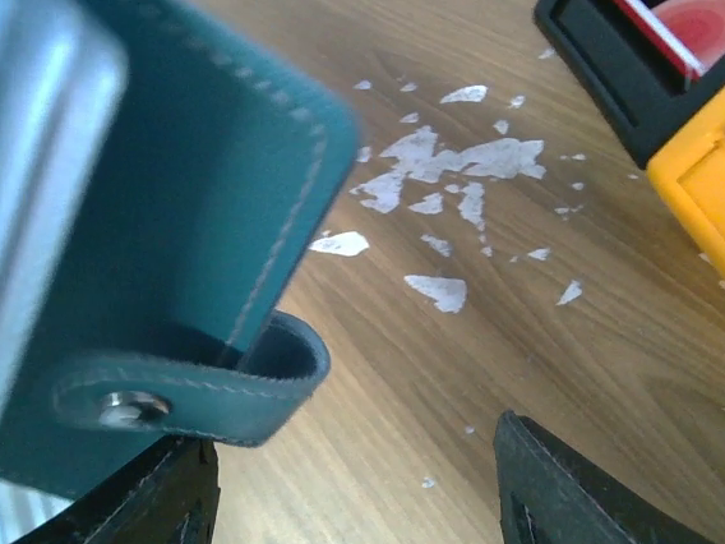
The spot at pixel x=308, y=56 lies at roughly 37.5 centimeters from the camera.
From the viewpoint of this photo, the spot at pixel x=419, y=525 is 20.3 centimeters away.
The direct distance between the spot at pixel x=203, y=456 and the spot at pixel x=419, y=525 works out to 14.1 centimeters.
